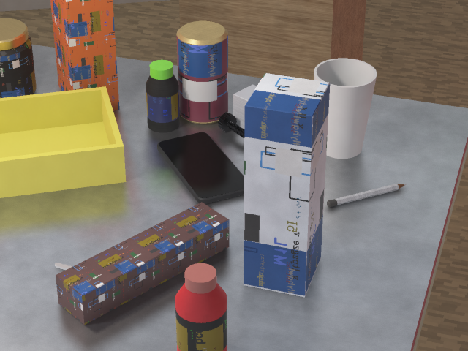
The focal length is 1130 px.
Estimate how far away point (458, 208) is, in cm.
297.8
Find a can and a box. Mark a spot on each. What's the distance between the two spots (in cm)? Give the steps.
Can: at (202, 72), depth ≈ 144.4 cm
Box: at (284, 182), depth ≈ 111.9 cm
Offset across the image ≈ 16.6 cm
Depth offset = 144.4 − 111.9 = 32.5 cm
Straight-line distance = √(offset across the image² + depth offset²) = √(16.6² + 32.5²) = 36.5 cm
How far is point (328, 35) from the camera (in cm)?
255.8
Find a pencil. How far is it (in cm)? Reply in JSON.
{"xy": [364, 194], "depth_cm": 134.1}
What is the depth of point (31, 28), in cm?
388.3
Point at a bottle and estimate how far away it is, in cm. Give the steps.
Pixel: (162, 97)
Edges: (161, 60), (164, 132)
Size in the image = √((164 − 161)² + (132 − 60)²) = 72 px
Actual size ≈ 9.5 cm
Depth = focal length × actual size ÷ size in the image = 1130 × 9.5 ÷ 72 = 149.1 cm
